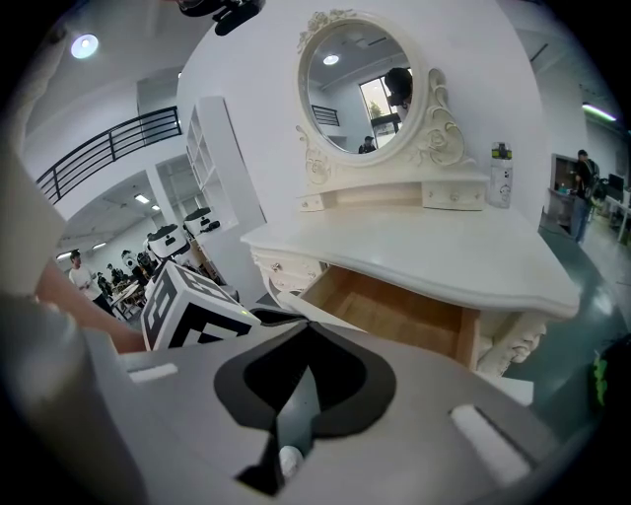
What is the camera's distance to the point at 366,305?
0.321m

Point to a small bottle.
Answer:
[502, 177]

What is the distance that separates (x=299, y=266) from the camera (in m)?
0.440

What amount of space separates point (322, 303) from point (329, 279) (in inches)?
2.41

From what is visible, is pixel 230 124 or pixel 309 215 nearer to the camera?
pixel 309 215

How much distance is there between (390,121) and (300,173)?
501 millimetres

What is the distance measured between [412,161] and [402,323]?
1.594 feet

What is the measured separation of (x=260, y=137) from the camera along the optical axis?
0.804 m

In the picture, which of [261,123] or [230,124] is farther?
[230,124]

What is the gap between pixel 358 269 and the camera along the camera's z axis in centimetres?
25.6

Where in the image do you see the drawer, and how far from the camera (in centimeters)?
(394,317), 27.1 centimeters

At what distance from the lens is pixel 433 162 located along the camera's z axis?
35.2 centimetres

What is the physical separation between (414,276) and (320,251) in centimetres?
19.3

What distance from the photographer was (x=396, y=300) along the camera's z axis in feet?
0.996

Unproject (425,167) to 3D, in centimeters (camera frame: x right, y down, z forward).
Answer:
(35.9, -26.7, 37.8)

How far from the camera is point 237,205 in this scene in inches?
44.38

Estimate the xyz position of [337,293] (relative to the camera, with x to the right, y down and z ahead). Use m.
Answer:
(0.061, 0.114, 0.377)

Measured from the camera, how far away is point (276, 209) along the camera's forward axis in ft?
3.631

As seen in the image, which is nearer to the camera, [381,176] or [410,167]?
[410,167]
